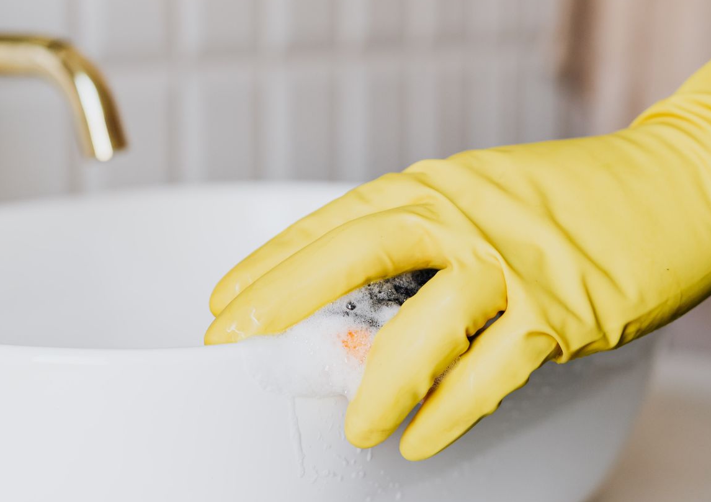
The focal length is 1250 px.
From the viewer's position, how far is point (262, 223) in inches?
28.9

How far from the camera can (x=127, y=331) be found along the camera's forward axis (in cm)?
70

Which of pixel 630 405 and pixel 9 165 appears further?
pixel 9 165

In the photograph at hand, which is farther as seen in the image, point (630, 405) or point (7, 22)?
point (7, 22)

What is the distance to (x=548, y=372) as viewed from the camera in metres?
0.48

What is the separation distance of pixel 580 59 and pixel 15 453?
37.3 inches

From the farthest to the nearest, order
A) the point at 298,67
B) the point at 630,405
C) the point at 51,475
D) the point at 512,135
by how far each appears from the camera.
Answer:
the point at 512,135 → the point at 298,67 → the point at 630,405 → the point at 51,475

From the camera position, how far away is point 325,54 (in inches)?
40.8

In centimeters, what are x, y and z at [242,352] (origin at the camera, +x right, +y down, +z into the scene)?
(-3, 3, 36)

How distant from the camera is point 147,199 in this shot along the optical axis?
725 millimetres

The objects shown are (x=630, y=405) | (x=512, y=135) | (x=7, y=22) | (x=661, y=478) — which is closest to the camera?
(x=630, y=405)

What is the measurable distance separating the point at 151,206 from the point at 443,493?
0.33 metres

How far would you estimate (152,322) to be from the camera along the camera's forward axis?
28.0 inches

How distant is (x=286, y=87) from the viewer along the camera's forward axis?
3.27ft

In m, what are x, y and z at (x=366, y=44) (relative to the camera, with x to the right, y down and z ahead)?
(0.01, -0.18, 1.08)

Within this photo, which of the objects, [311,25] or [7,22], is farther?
[311,25]

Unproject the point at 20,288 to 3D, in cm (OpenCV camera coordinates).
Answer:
(-18, 2, 66)

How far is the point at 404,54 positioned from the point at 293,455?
77 centimetres

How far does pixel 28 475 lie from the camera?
1.17ft

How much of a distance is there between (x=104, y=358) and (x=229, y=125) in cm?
62

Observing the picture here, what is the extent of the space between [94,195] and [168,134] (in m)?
0.20

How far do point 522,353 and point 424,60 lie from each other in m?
0.79

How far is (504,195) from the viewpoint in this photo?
0.41 meters
